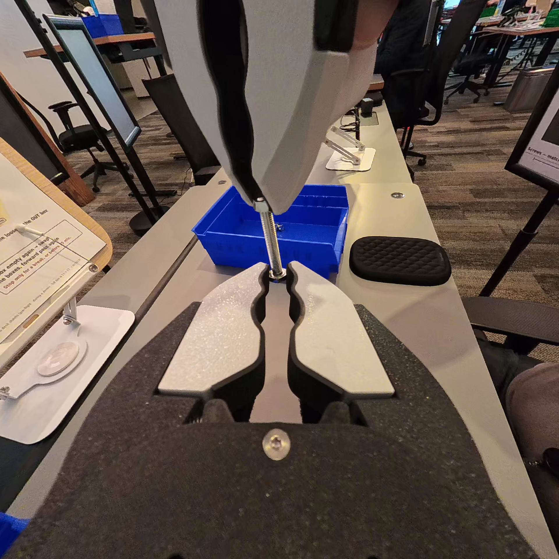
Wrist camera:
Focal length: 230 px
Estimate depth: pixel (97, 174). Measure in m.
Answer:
2.808 m
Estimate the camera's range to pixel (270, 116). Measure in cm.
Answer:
7.2 cm
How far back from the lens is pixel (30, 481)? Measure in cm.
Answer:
29.6 cm
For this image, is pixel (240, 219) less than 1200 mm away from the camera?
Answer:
Yes
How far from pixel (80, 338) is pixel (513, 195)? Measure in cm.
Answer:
265.1 cm
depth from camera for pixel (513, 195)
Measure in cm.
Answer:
178.7 cm
